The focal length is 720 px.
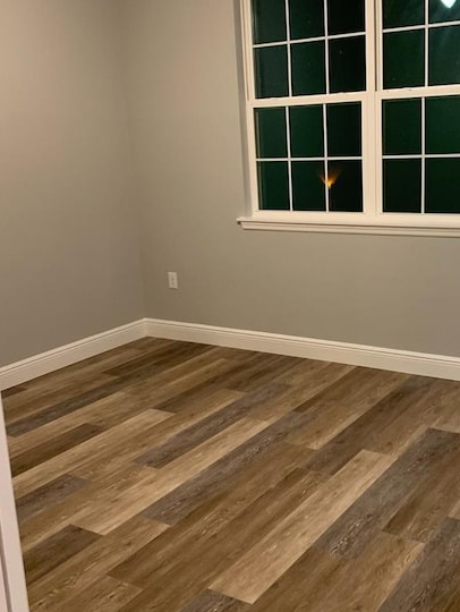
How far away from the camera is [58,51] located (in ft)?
14.7

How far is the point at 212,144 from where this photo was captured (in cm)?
461

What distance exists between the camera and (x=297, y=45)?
427cm

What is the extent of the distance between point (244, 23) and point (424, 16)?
114cm

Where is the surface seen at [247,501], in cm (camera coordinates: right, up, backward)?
(7, -77, -287)

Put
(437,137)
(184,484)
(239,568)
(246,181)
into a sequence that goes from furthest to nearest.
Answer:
1. (246,181)
2. (437,137)
3. (184,484)
4. (239,568)

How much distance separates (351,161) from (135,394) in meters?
1.84

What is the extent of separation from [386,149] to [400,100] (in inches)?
10.9

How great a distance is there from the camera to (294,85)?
4.33 m

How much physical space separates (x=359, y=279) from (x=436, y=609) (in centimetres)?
234

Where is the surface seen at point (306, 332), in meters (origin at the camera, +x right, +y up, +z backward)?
(0.48, -0.17, -4.54)

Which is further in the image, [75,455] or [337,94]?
[337,94]

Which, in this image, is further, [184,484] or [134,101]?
[134,101]

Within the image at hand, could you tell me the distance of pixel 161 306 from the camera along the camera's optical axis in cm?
520

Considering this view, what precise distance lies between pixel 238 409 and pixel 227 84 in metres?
2.02

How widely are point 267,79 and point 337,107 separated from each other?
1.70ft

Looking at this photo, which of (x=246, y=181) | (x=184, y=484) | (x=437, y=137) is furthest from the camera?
(x=246, y=181)

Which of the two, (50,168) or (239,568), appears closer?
(239,568)

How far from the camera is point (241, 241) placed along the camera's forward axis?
15.3 feet

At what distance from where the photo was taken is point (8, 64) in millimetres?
4193

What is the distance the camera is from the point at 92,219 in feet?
15.8

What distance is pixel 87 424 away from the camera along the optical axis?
3.77 meters

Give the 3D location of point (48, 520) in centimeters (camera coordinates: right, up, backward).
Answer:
(-70, -82, -286)
